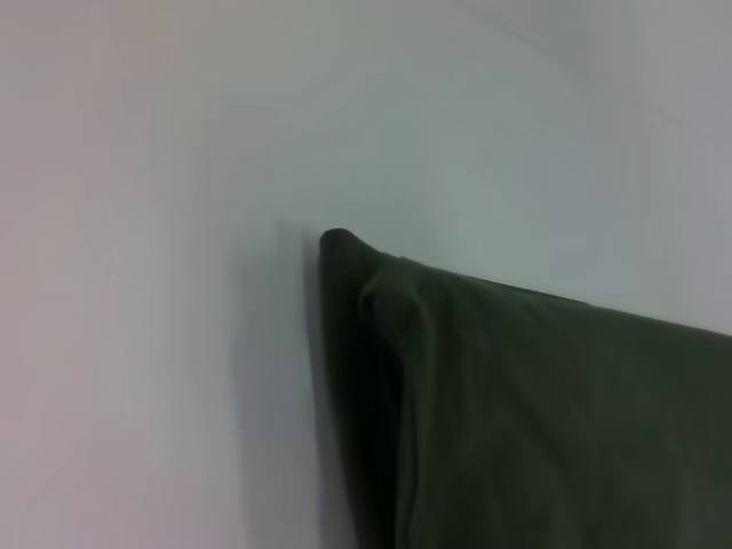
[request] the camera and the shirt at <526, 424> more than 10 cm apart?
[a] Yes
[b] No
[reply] [a] Yes
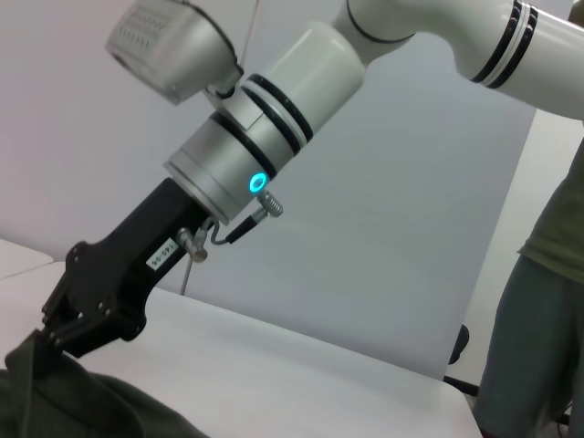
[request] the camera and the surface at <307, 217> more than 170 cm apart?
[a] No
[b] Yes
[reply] [a] No
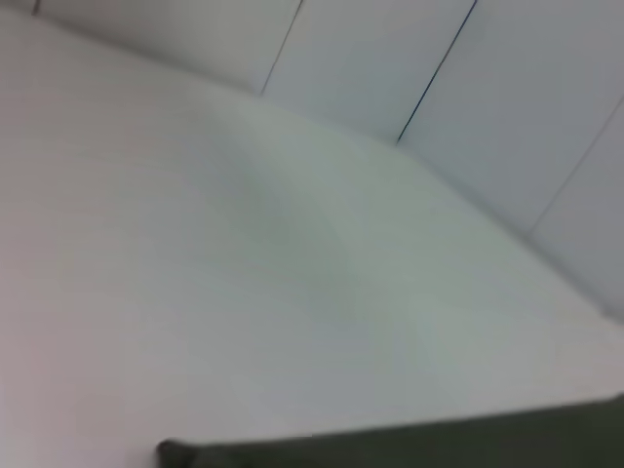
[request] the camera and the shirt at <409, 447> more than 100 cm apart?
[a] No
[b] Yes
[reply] [a] No
